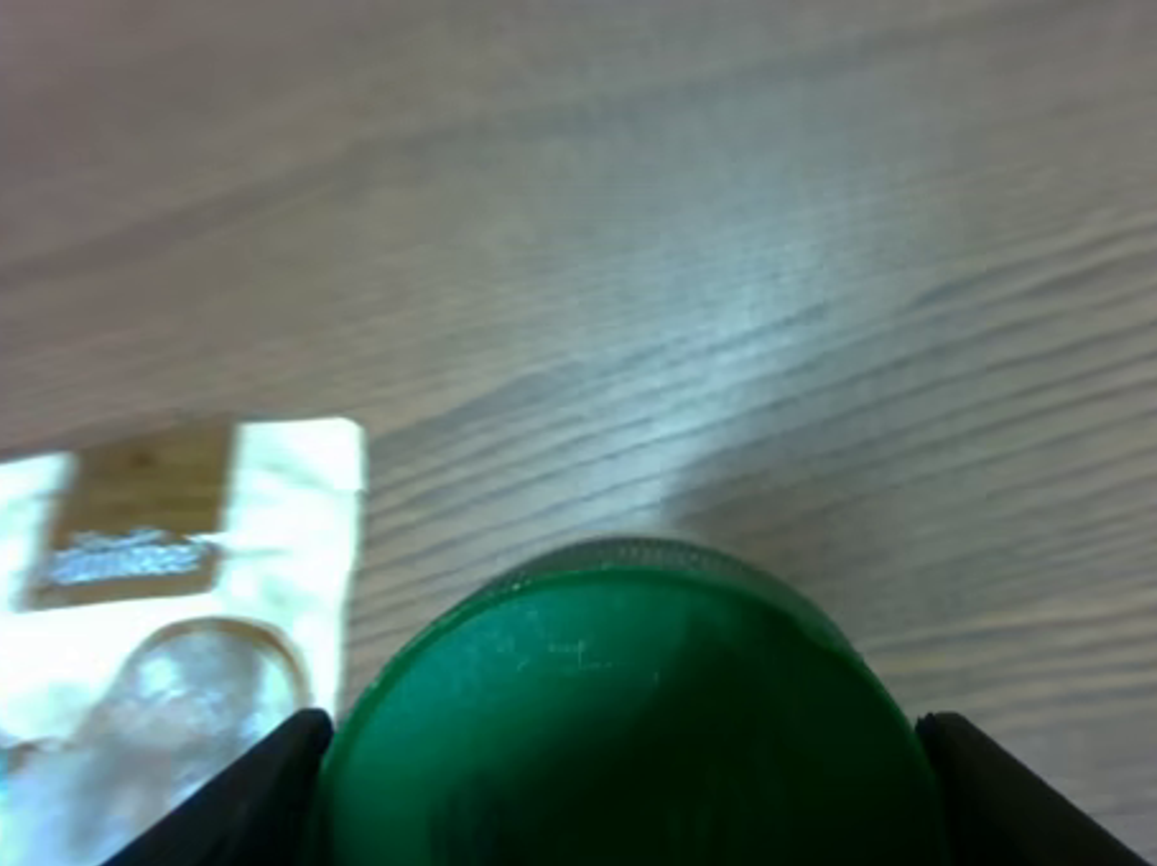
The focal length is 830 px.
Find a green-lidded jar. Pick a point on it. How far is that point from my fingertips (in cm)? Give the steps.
Where the fingertips would meet: pixel (650, 758), depth ~ 9.5 cm
Green-lidded jar: pixel (623, 750), depth ~ 7.1 cm
Forward = object depth - fingertip depth = 7.1 - 9.5 = -2.4 cm
Right of the fingertips ~ -0.2 cm
Down from the fingertips ~ -0.9 cm
Straight-line distance = sqrt(forward**2 + right**2 + down**2) = sqrt((-2.4)**2 + (-0.2)**2 + (-0.9)**2) = 2.6 cm
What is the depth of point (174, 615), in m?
0.277
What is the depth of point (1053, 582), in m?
0.278
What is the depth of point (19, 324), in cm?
32.2
